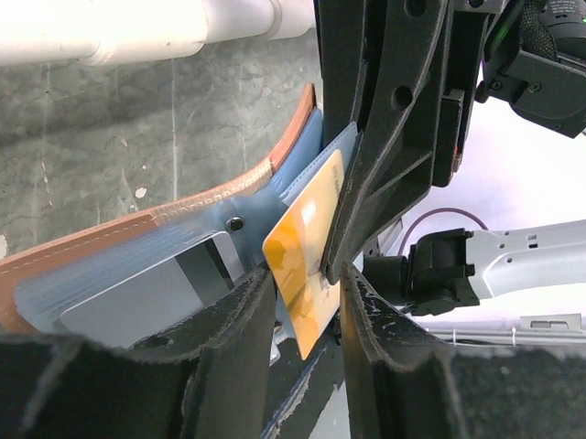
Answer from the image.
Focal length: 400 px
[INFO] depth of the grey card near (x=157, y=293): 13.0 cm
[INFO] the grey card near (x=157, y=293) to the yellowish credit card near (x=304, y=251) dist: 5.2 cm
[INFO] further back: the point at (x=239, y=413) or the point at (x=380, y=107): The point at (x=380, y=107)
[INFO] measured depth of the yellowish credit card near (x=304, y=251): 14.8 cm
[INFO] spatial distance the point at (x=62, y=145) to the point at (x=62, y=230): 4.0 cm
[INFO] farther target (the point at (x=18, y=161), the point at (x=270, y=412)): The point at (x=270, y=412)
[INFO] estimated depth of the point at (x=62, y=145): 19.5 cm
